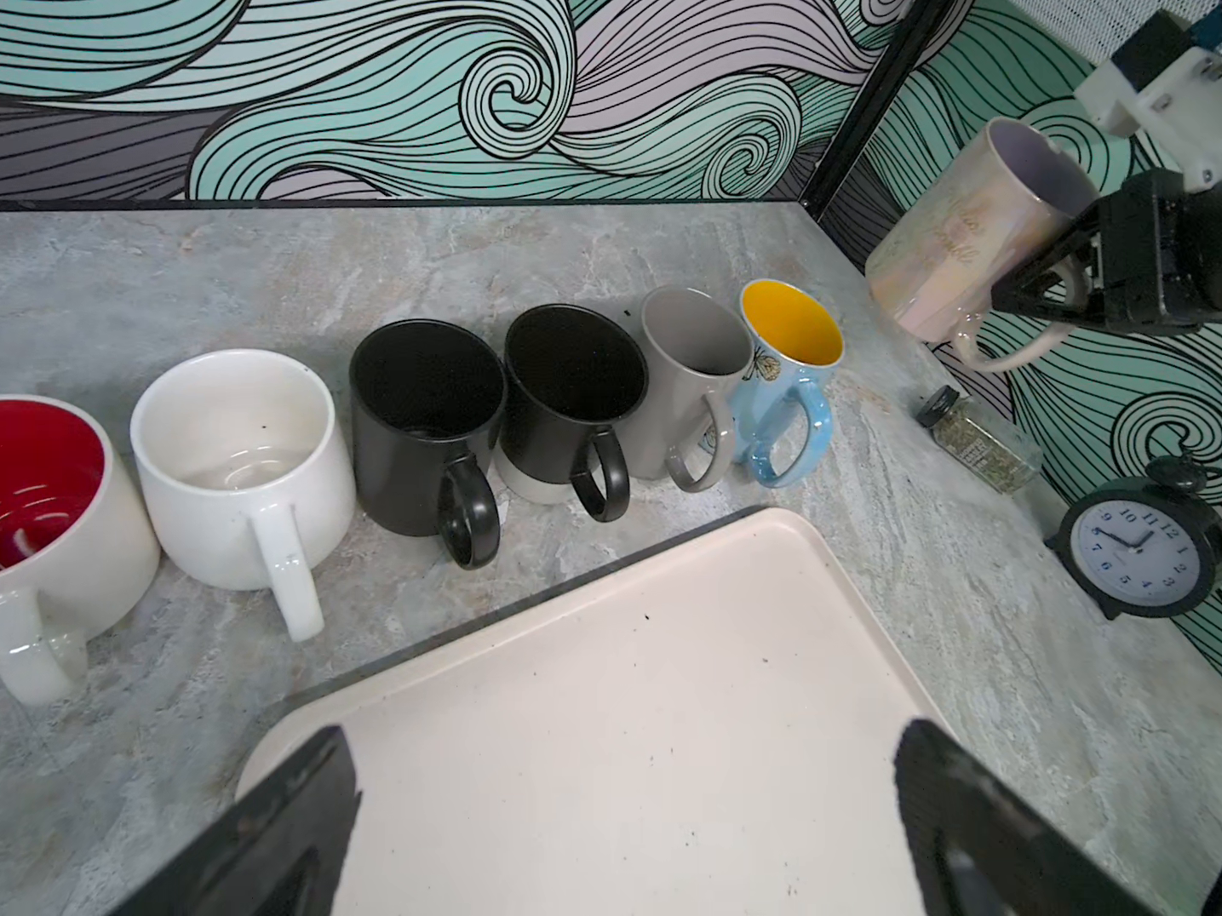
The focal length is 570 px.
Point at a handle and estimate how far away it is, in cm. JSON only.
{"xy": [41, 662], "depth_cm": 21.6}
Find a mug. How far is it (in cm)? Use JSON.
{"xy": [233, 432], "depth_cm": 31.8}
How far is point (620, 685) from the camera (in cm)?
33.6
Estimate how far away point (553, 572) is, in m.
0.368
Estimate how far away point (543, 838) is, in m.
0.281
